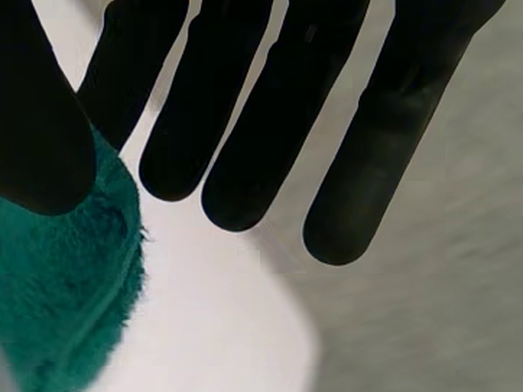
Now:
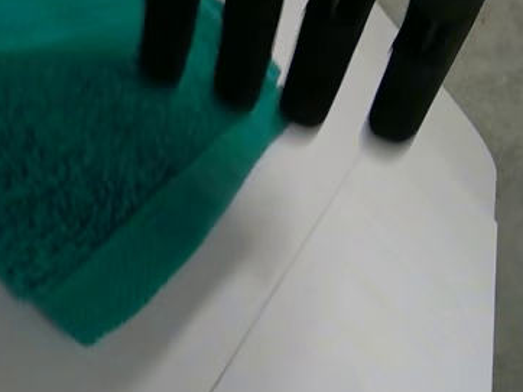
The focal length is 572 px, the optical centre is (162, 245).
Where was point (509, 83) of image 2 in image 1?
[326, 287]
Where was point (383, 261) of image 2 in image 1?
out of view
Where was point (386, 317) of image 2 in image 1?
out of view
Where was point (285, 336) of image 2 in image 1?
out of view
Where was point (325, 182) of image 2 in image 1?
out of view
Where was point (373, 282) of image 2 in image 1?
out of view
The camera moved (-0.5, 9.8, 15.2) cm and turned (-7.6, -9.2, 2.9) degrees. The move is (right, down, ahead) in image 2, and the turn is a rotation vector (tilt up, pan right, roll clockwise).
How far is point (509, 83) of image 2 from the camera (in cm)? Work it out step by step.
Same point in image 1: (326, 287)
Lens distortion: small
With the camera's turn undone = (326, 287) rotated by (7.6, 9.2, -2.9) degrees = (431, 200)
Disparity in y = 200 - 83 = 117 px
Pixels from centre = 200 - 245 = -45 px
Depth = (focal length · move down - pixels from centre · move ahead) / disparity = (572 · 9.8 - (-45) · 15.2) / 117 = (5605.6 - (-684)) / 117 = 6289.6 / 117 = 53.8 cm
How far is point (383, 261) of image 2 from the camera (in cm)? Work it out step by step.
Same point in image 1: out of view, so can't triangulate
Depth ≈ 27.1 cm
